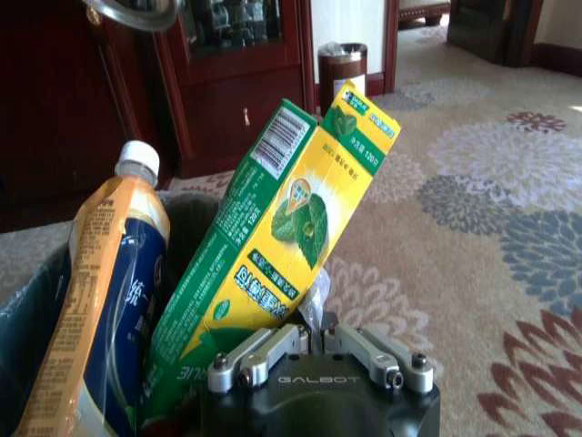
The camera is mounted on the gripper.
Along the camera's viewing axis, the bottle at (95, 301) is 6.4 inches out.
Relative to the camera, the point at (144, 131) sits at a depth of 40.9 inches.
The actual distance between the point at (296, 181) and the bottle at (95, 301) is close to 4.8 inches.
